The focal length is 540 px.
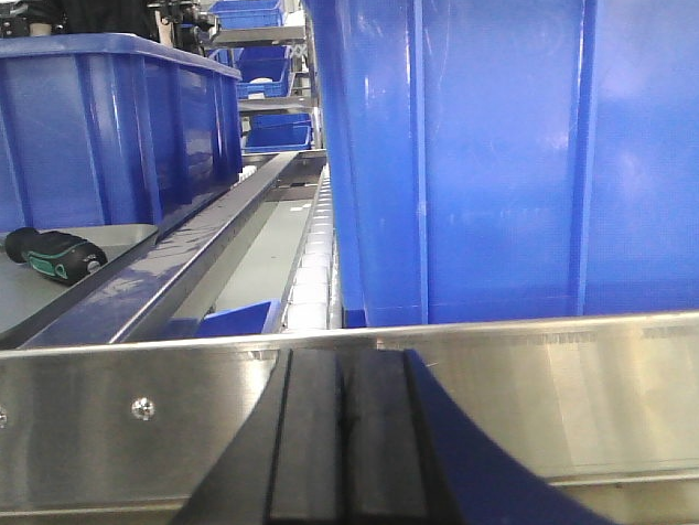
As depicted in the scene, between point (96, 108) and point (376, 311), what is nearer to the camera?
point (376, 311)

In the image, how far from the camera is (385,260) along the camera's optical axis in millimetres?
248

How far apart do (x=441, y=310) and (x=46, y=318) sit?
0.685ft

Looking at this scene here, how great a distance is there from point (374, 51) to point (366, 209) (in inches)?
2.58

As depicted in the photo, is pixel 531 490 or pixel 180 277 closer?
pixel 531 490

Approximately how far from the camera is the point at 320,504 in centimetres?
7.0

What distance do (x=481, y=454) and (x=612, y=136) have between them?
18.9 cm

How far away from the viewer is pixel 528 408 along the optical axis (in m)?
0.221

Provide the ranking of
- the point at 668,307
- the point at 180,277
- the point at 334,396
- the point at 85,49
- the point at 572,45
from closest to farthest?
1. the point at 334,396
2. the point at 572,45
3. the point at 668,307
4. the point at 180,277
5. the point at 85,49

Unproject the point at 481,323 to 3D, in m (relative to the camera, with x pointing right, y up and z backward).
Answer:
(0.054, -0.025, -0.225)

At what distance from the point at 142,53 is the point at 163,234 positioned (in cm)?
15.4

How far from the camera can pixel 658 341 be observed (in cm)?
22.3

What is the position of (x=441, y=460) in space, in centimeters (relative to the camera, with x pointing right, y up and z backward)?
(1.3, -2.7, -7.6)

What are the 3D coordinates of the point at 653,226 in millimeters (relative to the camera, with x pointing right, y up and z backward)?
(132, 16, -239)

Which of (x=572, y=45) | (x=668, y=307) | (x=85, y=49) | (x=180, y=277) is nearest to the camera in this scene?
(x=572, y=45)

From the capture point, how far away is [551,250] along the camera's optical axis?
0.242 meters

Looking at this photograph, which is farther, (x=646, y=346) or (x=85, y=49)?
(x=85, y=49)

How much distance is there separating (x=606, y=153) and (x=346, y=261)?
0.409ft

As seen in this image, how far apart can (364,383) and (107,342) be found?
0.196 m

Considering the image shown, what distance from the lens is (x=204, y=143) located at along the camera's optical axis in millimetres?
689

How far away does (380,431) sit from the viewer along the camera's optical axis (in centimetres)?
8.4

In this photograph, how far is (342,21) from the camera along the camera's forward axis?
0.704ft

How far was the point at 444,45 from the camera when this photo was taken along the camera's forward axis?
0.699 ft
